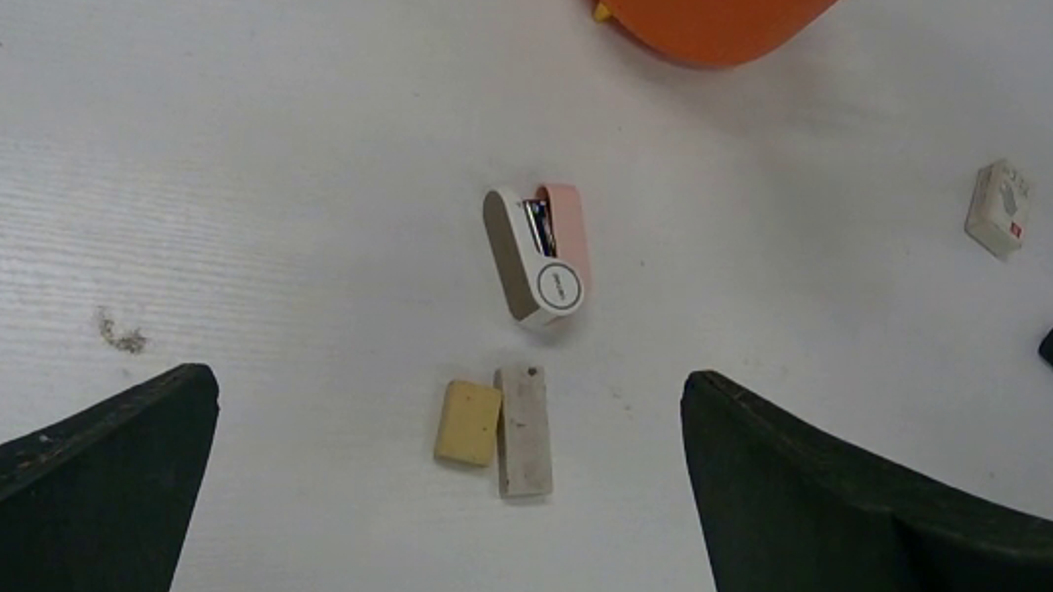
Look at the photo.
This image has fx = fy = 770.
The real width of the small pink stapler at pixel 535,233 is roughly 1.6 in.
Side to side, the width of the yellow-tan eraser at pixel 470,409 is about 0.9 in.
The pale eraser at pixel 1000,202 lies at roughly 18.2 in from the camera.
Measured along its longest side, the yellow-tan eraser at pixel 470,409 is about 1.3 in.
